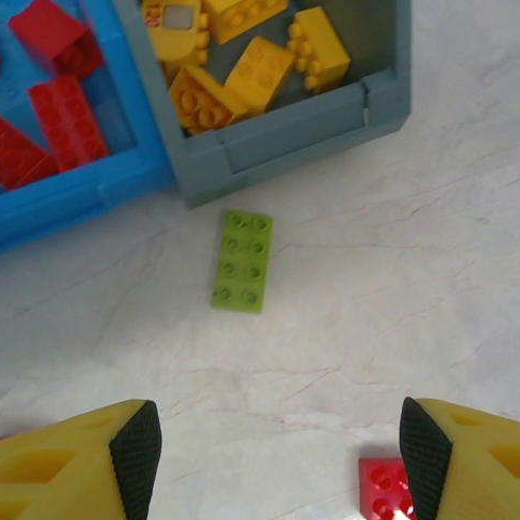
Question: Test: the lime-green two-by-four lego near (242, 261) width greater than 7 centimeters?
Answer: no

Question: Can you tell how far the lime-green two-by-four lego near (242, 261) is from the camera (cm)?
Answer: 27.0 centimeters

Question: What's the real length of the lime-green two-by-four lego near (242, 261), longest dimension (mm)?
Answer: 64 millimeters

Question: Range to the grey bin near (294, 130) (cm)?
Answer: 24.6 centimeters

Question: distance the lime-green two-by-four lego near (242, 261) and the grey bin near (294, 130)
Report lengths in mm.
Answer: 86 millimeters

